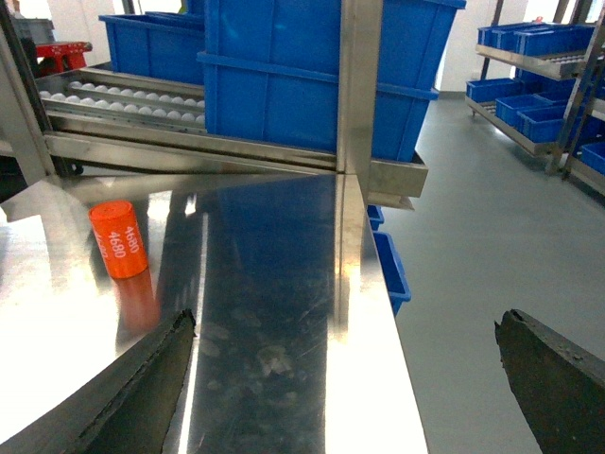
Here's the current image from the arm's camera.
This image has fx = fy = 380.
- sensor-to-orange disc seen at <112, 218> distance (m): 0.41
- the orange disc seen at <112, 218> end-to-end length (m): 0.09
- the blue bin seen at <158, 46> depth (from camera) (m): 1.14
